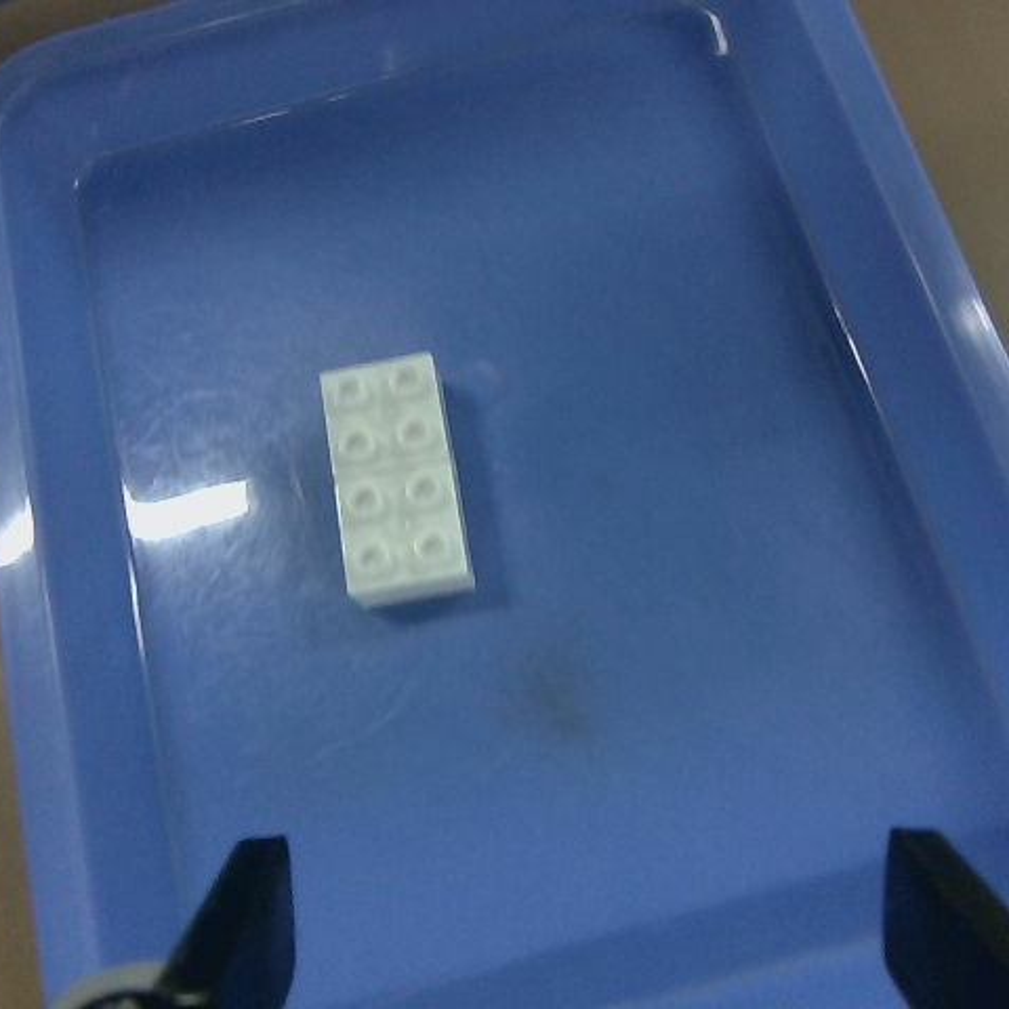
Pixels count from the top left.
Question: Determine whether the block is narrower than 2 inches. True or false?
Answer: True.

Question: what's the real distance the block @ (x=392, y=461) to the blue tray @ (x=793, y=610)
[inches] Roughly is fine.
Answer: I'd say 5 inches.

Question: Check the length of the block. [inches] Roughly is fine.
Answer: I'd guess 3 inches.

